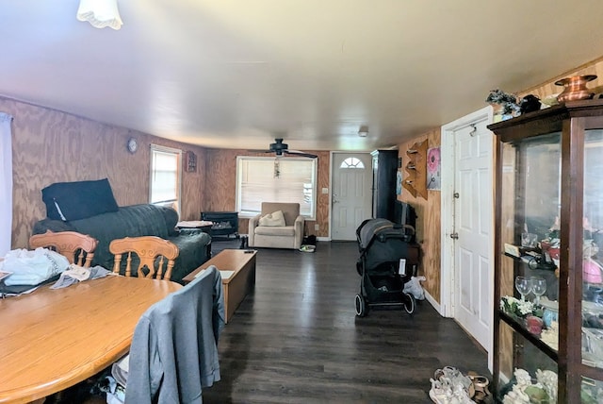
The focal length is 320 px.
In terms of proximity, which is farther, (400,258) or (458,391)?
(400,258)

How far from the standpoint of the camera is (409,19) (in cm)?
124

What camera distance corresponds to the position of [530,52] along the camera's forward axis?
4.98ft

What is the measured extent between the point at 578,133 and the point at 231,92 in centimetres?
205

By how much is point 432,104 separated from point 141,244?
7.90ft

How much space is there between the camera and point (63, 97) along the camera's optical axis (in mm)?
2721

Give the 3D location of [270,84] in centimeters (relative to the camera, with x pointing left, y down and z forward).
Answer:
(21, -79, 216)

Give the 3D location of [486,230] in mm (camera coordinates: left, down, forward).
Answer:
(-1603, 249, 2771)

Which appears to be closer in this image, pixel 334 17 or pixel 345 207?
pixel 334 17

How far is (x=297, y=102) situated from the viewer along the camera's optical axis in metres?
2.67

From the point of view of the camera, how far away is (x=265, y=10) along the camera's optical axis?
1.20 metres

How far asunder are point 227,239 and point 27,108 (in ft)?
15.7

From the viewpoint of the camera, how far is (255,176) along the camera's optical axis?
7855 millimetres

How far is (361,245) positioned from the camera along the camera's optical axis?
3805mm

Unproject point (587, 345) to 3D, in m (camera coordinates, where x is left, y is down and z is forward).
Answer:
(-1.23, 0.62, 1.38)

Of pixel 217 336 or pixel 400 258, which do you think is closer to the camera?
pixel 217 336

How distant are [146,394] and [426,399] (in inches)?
71.2

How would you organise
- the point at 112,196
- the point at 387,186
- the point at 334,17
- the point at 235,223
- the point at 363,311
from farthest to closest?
the point at 235,223
the point at 387,186
the point at 112,196
the point at 363,311
the point at 334,17

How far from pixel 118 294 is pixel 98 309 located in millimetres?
186

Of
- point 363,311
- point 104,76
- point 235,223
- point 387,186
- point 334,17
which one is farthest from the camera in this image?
point 235,223

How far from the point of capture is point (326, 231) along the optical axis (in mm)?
7801

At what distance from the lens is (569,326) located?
1.34 m

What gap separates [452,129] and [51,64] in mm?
3371
